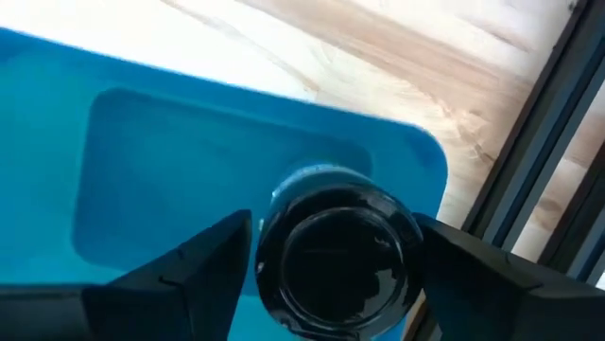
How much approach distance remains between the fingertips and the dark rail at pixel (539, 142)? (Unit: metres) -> ~0.07 m
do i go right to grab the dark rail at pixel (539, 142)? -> yes
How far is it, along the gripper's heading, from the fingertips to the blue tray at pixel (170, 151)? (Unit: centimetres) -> ~8 cm
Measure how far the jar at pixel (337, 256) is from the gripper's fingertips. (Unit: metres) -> ~0.03 m
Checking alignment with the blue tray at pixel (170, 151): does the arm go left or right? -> left
